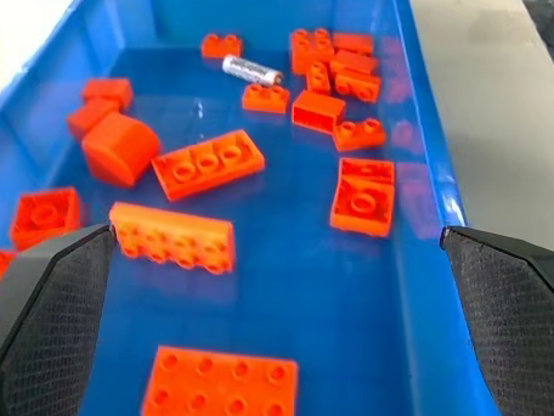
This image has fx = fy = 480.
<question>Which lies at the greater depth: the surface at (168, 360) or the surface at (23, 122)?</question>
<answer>The surface at (23, 122)</answer>
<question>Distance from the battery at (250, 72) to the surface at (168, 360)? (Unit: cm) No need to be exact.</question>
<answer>21 cm</answer>
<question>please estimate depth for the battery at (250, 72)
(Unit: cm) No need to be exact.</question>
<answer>33 cm</answer>
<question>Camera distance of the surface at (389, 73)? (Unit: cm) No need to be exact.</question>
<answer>31 cm</answer>
